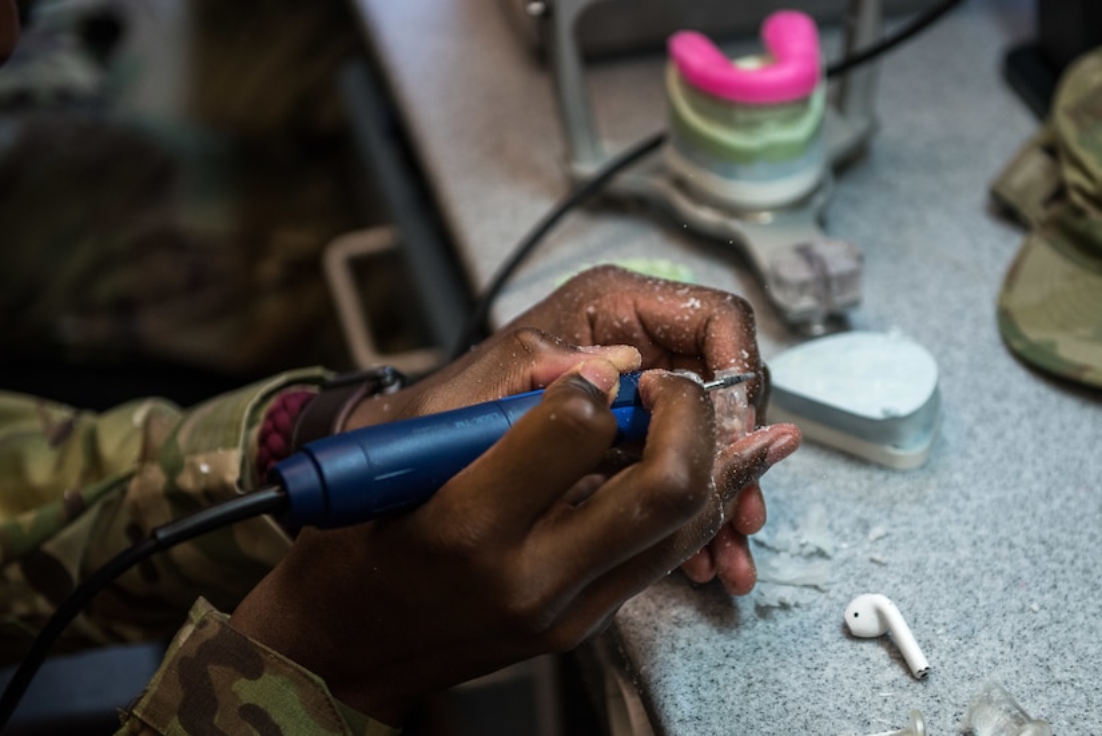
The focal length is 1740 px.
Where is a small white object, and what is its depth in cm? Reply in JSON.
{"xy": [860, 396], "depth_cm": 70.1}
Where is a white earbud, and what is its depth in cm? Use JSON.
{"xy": [883, 623], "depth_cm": 63.5}
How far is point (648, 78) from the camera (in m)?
0.967
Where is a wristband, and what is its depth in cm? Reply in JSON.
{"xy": [342, 402], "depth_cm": 73.1}
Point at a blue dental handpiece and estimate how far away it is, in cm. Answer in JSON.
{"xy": [416, 457], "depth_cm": 57.0}
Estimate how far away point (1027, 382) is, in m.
0.732
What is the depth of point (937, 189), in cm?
84.4
